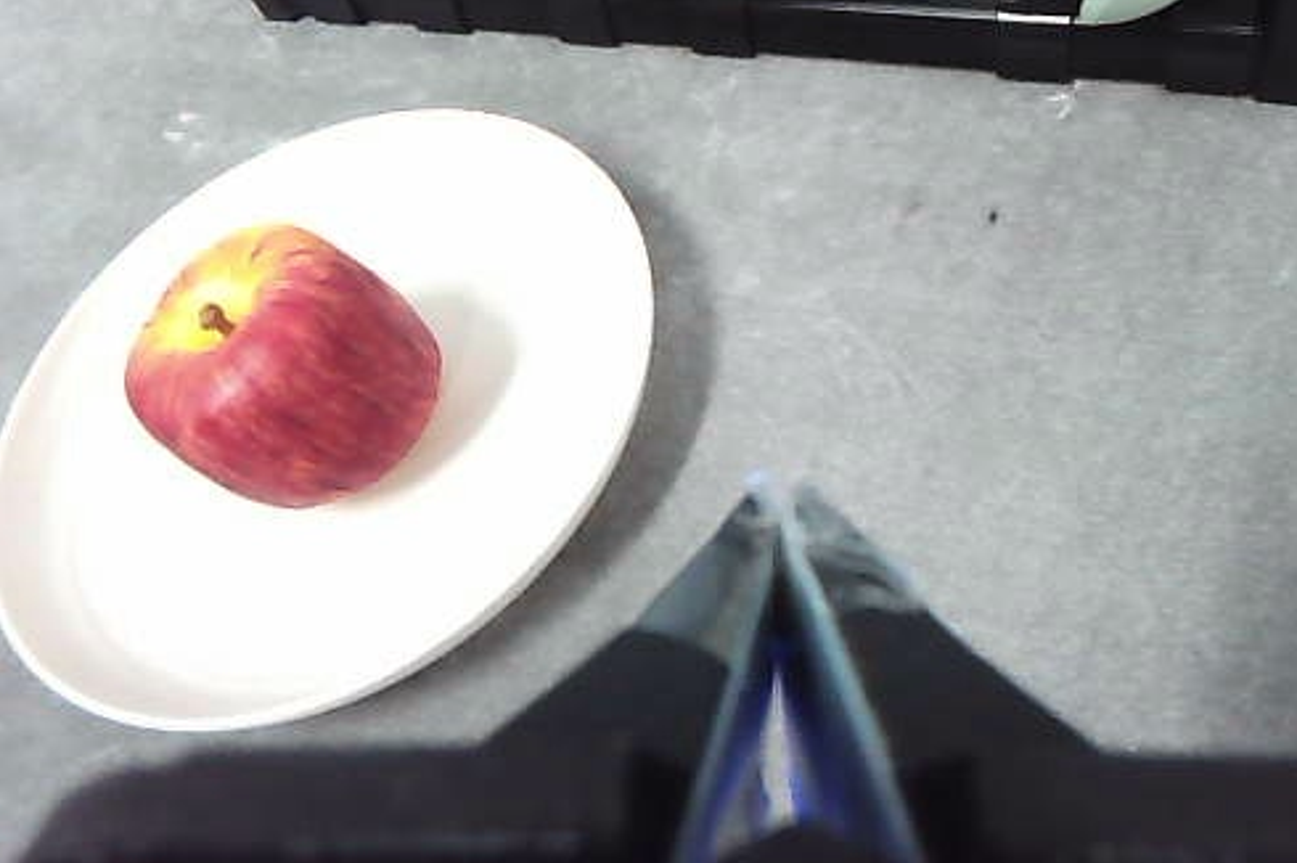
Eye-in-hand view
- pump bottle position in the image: no pump bottle visible
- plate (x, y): x=522, y=268
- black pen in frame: NO
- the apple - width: 7.5 centimetres
